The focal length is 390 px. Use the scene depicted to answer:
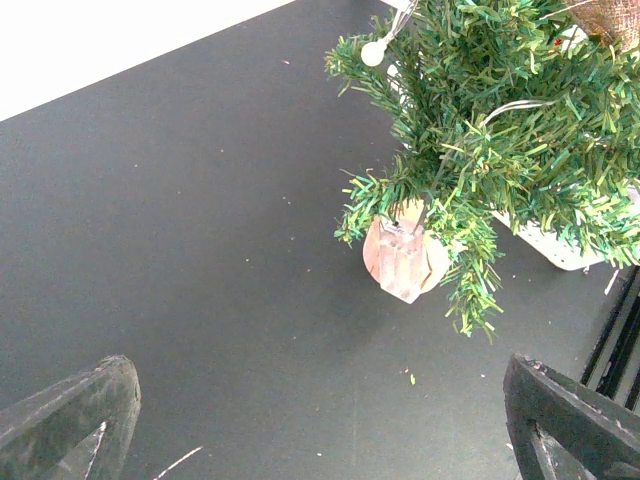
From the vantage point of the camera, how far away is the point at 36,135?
1.627 ft

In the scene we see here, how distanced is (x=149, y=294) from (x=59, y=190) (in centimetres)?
18.3

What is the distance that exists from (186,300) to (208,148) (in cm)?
21.8

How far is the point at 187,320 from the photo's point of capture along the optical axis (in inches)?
15.03

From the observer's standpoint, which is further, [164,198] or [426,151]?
[164,198]

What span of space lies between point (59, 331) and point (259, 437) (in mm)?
211

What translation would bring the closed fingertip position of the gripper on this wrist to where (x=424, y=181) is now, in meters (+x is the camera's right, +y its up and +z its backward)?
(0.060, 0.069, -0.134)

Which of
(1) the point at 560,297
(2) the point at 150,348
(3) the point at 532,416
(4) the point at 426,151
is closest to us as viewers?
(3) the point at 532,416

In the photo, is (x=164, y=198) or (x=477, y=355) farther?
(x=164, y=198)

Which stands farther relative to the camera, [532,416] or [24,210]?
[24,210]

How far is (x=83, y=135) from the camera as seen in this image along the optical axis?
504mm

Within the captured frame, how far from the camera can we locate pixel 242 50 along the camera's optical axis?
645mm

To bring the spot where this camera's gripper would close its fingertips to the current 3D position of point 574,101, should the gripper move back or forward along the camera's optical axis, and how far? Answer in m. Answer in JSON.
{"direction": "forward", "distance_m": 0.085}

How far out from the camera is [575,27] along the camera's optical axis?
175mm

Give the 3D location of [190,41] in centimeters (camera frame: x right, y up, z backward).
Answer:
(-21.7, 33.3, -64.5)

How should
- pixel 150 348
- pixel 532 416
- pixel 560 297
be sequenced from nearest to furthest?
1. pixel 532 416
2. pixel 150 348
3. pixel 560 297

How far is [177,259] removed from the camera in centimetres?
41.8

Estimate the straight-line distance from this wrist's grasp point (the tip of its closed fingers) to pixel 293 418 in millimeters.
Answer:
276

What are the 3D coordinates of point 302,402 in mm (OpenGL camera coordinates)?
(-17, -143, -350)

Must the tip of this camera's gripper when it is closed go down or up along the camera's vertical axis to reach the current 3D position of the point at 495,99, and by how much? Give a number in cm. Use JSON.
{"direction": "up", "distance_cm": 10.6}

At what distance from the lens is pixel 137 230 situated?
43.3cm

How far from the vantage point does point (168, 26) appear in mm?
600

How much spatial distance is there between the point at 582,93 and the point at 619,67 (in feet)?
0.051

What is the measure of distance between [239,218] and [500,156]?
32.3 cm

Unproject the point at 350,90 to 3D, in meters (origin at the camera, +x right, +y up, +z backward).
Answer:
(0.046, 0.238, -0.613)

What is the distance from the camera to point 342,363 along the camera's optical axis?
37.4cm

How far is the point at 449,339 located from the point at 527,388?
1.090 ft
